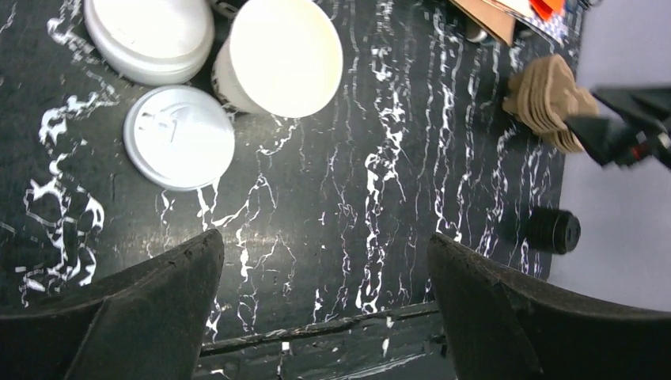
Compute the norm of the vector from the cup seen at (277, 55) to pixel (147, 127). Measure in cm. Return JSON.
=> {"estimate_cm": 12.5}
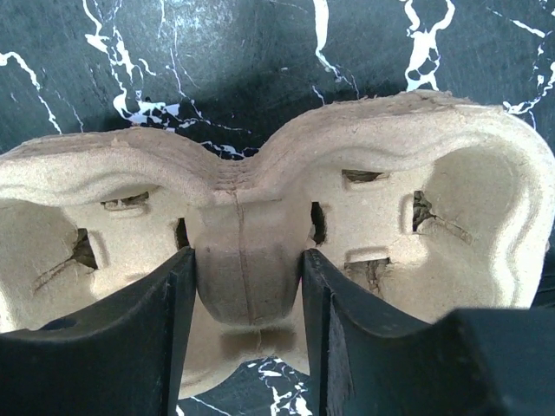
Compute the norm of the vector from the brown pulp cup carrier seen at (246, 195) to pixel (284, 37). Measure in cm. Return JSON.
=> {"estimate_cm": 8.9}
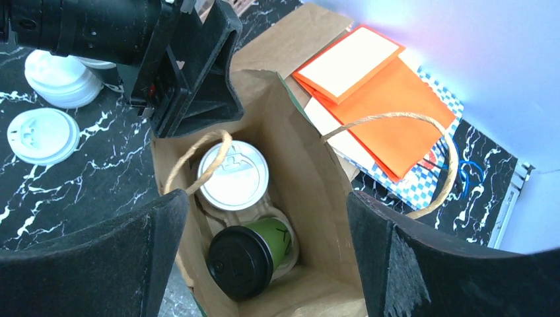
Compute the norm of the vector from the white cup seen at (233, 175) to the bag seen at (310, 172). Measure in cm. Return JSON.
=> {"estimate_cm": 10.7}
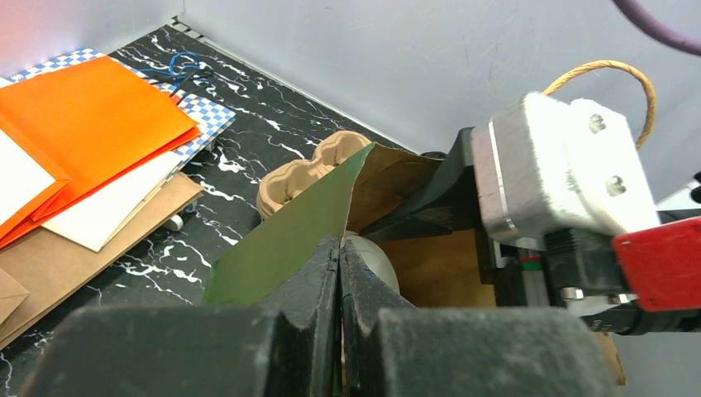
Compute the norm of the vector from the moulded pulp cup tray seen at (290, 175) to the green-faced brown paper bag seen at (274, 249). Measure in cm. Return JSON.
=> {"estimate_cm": 29.8}
